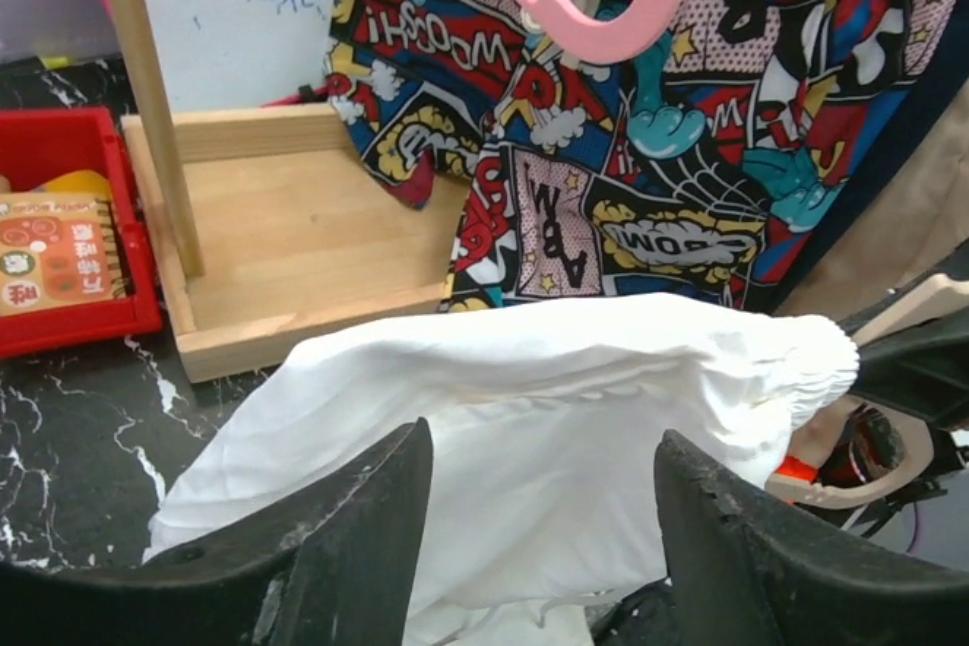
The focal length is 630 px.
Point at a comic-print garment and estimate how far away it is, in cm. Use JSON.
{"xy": [661, 167], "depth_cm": 49.6}
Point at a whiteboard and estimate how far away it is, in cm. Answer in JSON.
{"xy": [243, 47], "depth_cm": 58.9}
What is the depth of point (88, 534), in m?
0.43
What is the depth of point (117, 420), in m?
0.47
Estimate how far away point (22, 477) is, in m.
0.43
